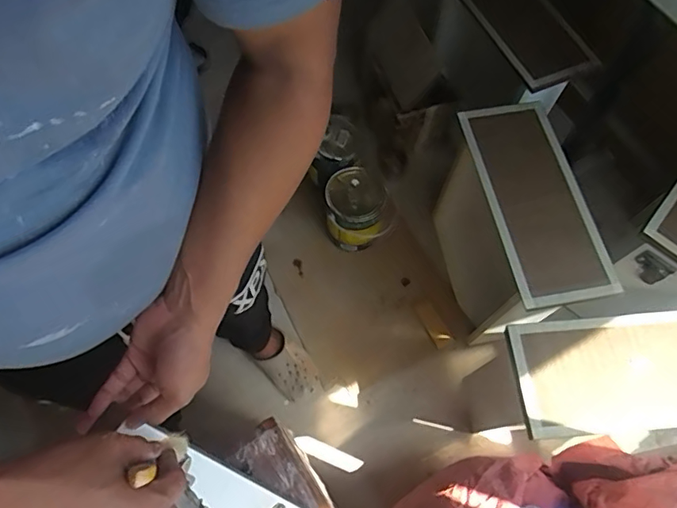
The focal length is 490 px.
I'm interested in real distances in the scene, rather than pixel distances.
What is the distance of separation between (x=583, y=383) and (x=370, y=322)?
62.2 cm

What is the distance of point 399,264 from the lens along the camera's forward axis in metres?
1.455

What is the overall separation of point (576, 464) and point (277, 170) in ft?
3.099

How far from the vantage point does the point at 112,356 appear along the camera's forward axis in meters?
0.689

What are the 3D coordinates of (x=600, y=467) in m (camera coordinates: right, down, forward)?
(0.506, 0.411, 0.950)

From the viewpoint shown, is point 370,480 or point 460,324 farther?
point 460,324

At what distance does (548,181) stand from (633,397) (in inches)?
18.45

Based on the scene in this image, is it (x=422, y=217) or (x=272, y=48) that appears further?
(x=422, y=217)

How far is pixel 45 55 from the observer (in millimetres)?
206

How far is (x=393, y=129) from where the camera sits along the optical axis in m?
1.473

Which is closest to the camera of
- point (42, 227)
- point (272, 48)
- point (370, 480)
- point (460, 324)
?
point (42, 227)

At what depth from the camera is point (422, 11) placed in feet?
4.207

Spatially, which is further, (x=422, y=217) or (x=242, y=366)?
(x=422, y=217)

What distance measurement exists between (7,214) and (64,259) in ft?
0.142

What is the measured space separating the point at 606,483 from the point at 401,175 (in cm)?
96.8

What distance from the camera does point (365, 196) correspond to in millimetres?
1297

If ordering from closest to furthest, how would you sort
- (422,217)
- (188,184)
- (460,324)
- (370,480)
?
(188,184) → (370,480) → (460,324) → (422,217)

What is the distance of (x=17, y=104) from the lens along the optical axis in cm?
21.7

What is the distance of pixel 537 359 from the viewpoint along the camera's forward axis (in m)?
0.885

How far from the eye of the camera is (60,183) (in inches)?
10.77

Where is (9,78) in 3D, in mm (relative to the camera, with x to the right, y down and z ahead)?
(-140, -75, 206)

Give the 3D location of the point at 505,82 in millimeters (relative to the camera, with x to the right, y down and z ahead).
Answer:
(407, -420, 1192)

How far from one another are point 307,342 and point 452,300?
1.403 feet
